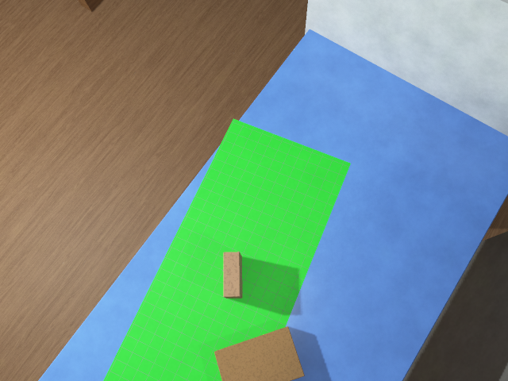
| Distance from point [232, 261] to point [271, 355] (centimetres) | 17.4 |
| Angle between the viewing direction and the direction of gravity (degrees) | 17 |
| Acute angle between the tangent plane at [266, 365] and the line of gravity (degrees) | 90 |
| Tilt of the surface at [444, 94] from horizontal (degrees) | 90 |
